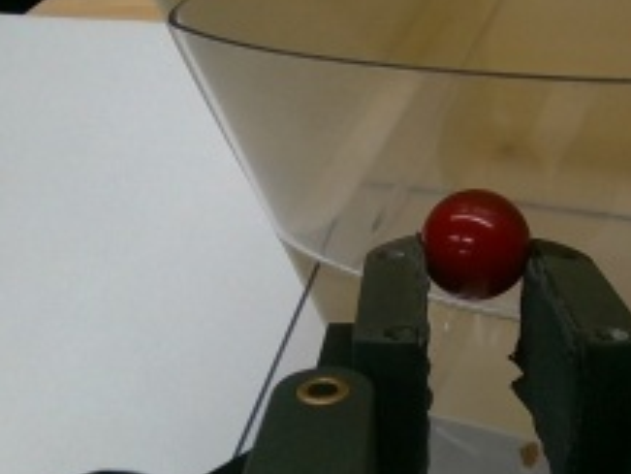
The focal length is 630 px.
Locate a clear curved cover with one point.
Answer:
(594, 123)

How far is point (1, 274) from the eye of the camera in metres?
0.364

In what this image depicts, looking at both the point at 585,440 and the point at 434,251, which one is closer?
the point at 585,440

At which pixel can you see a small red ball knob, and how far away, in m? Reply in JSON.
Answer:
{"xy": [475, 242], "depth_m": 0.096}

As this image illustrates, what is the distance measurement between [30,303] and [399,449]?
305 mm

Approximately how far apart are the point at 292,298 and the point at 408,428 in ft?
0.703

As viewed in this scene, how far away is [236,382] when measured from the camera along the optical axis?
26.7 cm

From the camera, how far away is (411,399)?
0.074 meters

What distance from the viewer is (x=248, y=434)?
24.8 centimetres

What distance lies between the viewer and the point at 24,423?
0.951 ft

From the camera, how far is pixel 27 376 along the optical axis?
0.308m

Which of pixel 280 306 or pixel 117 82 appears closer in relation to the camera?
pixel 280 306

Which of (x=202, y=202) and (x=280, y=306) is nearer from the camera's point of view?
(x=280, y=306)

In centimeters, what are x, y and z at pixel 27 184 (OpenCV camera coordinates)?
(-17.0, -3.1, 41.7)

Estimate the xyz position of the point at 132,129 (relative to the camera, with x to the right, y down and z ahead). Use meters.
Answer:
(-0.112, -0.068, 0.425)

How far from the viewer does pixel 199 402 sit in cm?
26.6

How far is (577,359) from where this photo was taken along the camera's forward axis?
0.227 feet

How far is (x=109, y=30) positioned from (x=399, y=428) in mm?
527

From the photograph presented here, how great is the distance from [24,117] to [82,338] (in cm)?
22.9
